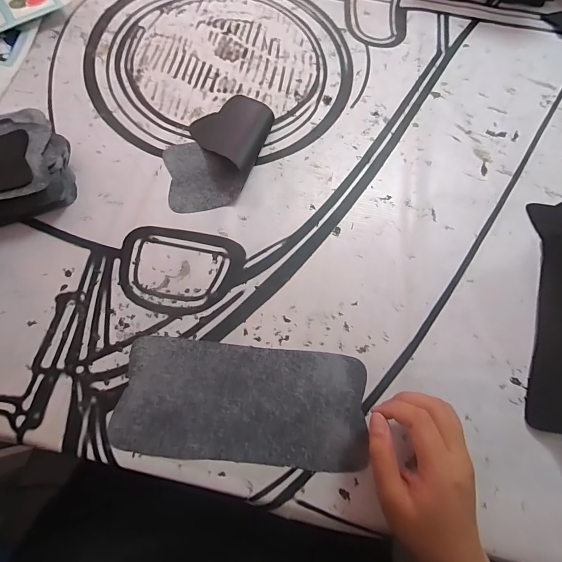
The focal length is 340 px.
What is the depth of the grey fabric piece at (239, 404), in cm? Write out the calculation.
Edges: (112, 412), (369, 437)
Physical size ≈ 24.2 cm
Apparent size = √((369 - 112)² + (437 - 412)²) = 258 px
Depth = focal length × physical size / apparent size = 340 × 24.2 / 258 = 31.9 cm
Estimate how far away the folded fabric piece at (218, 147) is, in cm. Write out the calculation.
Edges: (239, 94), (181, 213)
Physical size ≈ 16.2 cm
Apparent size = √((239 - 181)² + (213 - 94)²) = 132 px
Depth = focal length × physical size / apparent size = 340 × 16.2 / 132 = 41.7 cm
